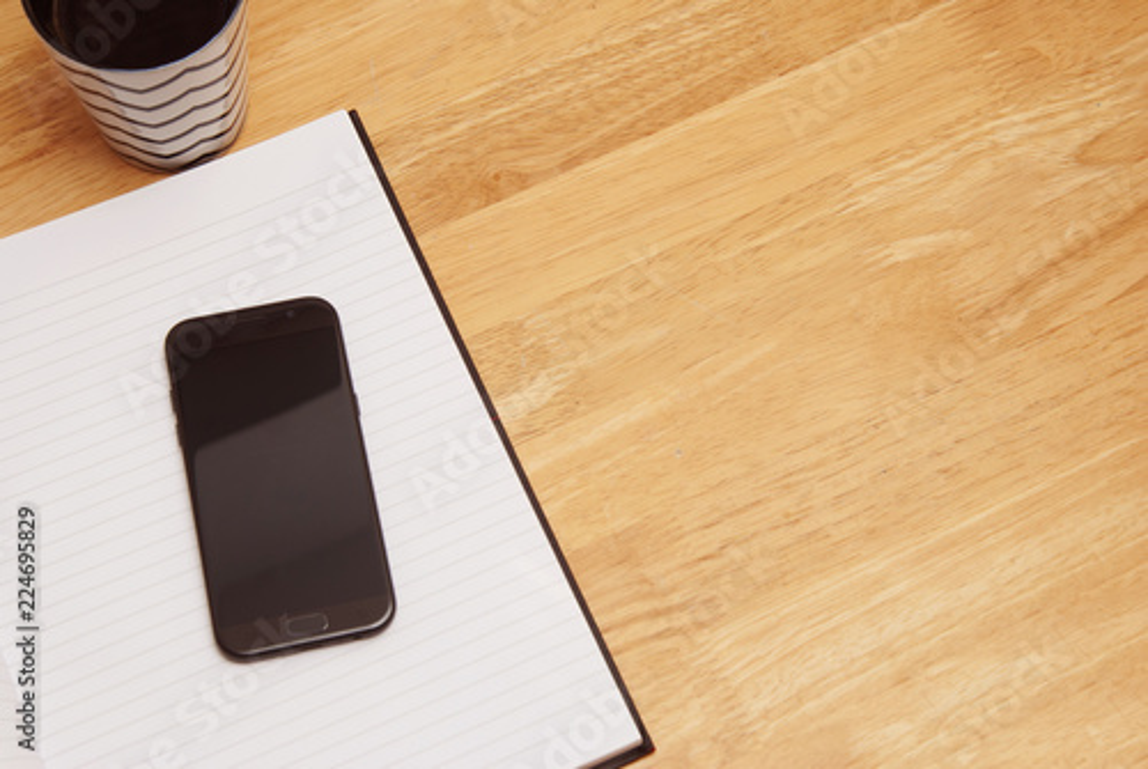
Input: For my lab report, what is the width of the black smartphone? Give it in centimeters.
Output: Looks like 6.9 cm.
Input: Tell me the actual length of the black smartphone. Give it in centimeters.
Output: About 13.6 cm, I think.
